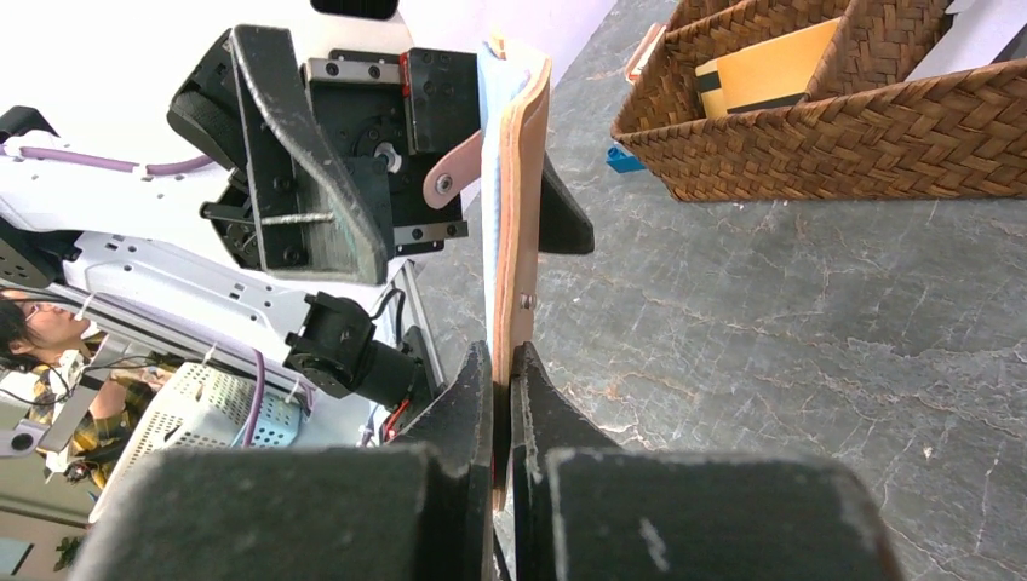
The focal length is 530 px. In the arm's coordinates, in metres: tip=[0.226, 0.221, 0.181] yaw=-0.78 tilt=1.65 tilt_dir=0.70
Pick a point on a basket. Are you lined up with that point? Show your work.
Basket: pixel (882, 138)
Where the gripper would land if lowered vertically: (794, 521)
Offset right in the image ≈ 0.118 m
Offset up in the image ≈ 0.118 m
Image right, in the arm's axes = (cos(yaw), sin(yaw)) = (cos(-0.78), sin(-0.78)) = (0.711, -0.703)
Image up, in the arm's axes = (-sin(yaw), cos(yaw)) = (0.703, 0.711)
Move = offset right × image right + offset up × image up = 0.118 × (0.711, -0.703) + 0.118 × (0.703, 0.711) = (0.167, 0.001) m
Target = tip + move = (0.226, 0.221) + (0.167, 0.001) = (0.393, 0.222) m
Distance to move = √(0.167² + 0.001²) = 0.167 m
Lined up (within 0.02 m)? 0.167 ≥ 0.02, so no
